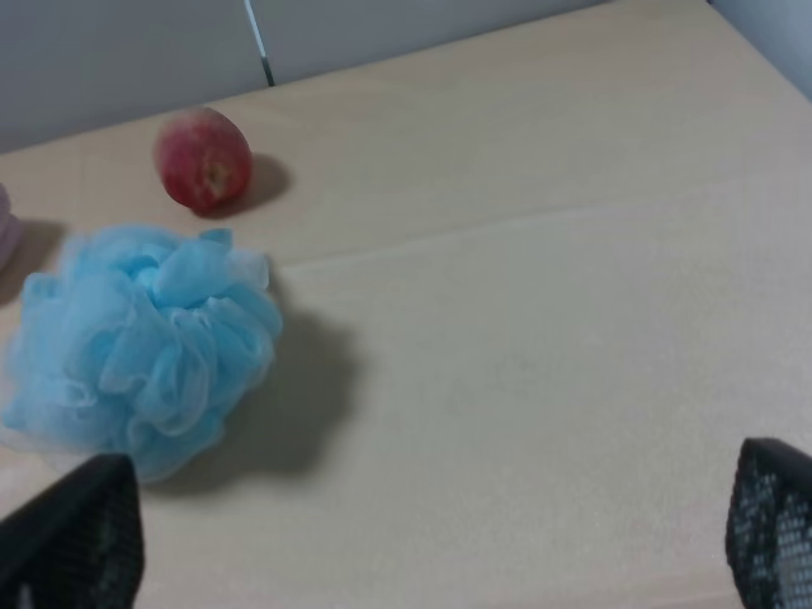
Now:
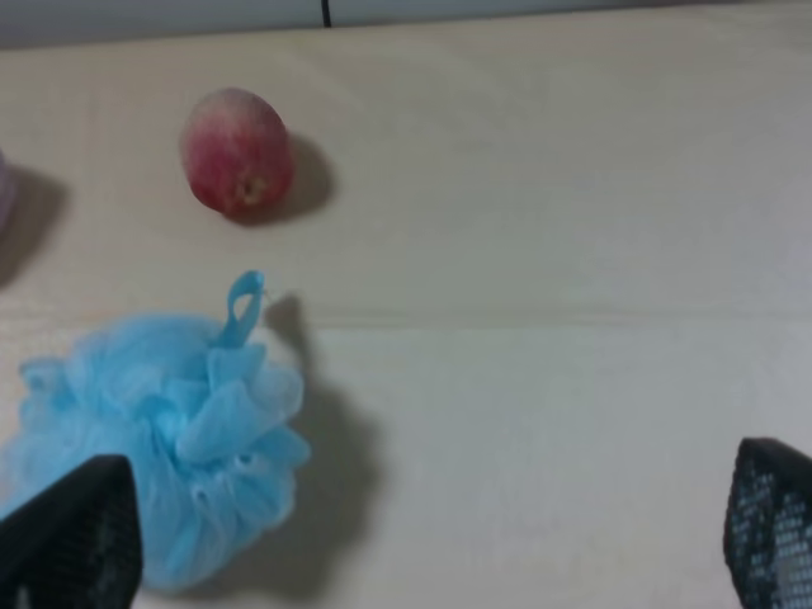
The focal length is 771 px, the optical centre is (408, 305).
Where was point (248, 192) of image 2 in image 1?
[212, 179]
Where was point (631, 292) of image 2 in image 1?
[557, 196]
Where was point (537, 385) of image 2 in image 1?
[488, 273]
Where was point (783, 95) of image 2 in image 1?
[653, 51]
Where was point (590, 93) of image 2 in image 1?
[493, 82]
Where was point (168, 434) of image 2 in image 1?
[146, 283]
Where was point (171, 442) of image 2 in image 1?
[150, 287]
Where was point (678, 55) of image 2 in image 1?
[559, 45]
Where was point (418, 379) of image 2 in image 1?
[381, 291]
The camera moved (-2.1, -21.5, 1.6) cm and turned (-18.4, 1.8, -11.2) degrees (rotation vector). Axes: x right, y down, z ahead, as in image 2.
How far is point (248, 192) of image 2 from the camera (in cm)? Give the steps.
Match in image 1: (212, 179)
Lens distortion: small
Corrected for the turn = (212, 179) rotated by (18.4, -1.8, 11.2) degrees = (218, -146)
Parallax in y = -146 − 192 = -338 px
Pixels from centre = -146 − 305 = -451 px
Depth = (focal length × move down − pixels from centre × move ahead) ÷ parallax = (771 × (-21.5) − (-451) × 1.6) ÷ (-338) = (-16576.5 − (-721.6)) ÷ (-338) = -15854.9 ÷ (-338) = 46.9 cm
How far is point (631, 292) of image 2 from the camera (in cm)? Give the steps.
Match in image 1: (557, 196)
Lens distortion: small
Corrected for the turn = (557, 196) rotated by (18.4, -1.8, 11.2) degrees = (591, -42)
Parallax in y = -42 − 292 = -334 px
Pixels from centre = -42 − 305 = -347 px
Depth = (focal length × move down − pixels from centre × move ahead) ÷ parallax = (771 × (-21.5) − (-347) × 1.6) ÷ (-334) = (-16576.5 − (-555.2)) ÷ (-334) = -16021.3 ÷ (-334) = 48.0 cm
